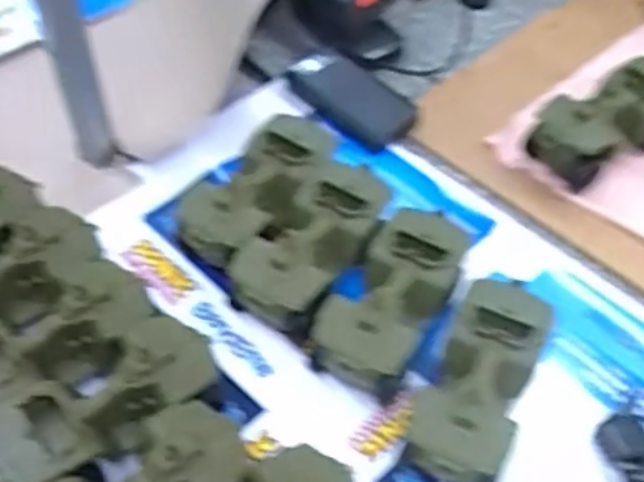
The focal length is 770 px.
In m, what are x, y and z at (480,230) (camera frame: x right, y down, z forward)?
(0.158, -0.010, 0.774)

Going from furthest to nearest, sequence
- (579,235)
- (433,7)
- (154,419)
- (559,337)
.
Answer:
(433,7), (579,235), (559,337), (154,419)

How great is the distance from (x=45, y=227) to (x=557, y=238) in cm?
48.5

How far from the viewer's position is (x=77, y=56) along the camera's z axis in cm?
88.2

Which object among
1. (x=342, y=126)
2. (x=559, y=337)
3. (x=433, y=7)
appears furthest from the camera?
(x=433, y=7)

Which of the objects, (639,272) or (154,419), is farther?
(639,272)

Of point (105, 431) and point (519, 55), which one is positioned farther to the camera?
point (519, 55)

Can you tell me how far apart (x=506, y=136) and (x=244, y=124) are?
0.932 ft

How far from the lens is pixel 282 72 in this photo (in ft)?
3.020

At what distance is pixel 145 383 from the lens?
575 mm

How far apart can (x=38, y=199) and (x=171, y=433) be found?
0.284 metres

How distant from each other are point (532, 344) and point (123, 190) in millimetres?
429

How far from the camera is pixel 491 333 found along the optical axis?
60.3 centimetres

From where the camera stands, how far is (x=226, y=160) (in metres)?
0.831

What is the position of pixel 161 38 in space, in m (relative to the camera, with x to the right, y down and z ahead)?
(-0.185, -0.231, 0.913)

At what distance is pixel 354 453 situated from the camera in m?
0.614

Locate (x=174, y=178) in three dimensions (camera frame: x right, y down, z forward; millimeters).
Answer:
(-151, -63, 798)

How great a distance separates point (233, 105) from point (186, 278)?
0.255m

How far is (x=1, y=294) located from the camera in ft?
2.154

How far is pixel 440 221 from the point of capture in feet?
2.266

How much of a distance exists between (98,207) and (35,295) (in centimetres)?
13.6

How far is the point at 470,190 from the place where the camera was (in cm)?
81.0

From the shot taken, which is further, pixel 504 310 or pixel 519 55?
pixel 519 55
